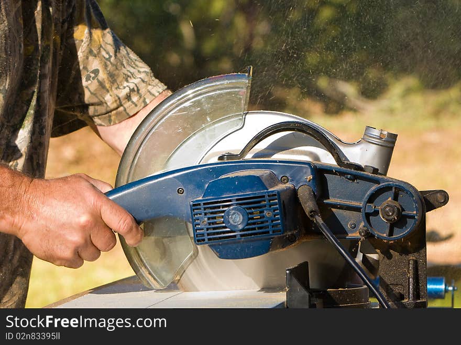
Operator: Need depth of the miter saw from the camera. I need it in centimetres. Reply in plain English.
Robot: 104.6 centimeters.
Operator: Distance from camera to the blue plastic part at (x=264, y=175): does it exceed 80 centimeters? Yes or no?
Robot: Yes.
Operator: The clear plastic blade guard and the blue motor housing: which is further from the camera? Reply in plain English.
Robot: The clear plastic blade guard is deeper.
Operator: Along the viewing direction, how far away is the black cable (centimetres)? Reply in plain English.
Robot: Roughly 104.4 centimeters from the viewpoint.
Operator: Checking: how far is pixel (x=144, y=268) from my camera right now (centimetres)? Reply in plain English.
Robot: Close to 119.5 centimeters.
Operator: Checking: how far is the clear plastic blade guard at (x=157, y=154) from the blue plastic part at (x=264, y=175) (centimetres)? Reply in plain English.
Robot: About 22.5 centimeters, straight-line.
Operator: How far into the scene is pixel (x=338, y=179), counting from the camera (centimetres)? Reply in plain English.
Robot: Pixel (x=338, y=179) sits about 108.9 centimeters away.
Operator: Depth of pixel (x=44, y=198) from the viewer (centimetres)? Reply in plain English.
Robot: That's 119.9 centimeters.
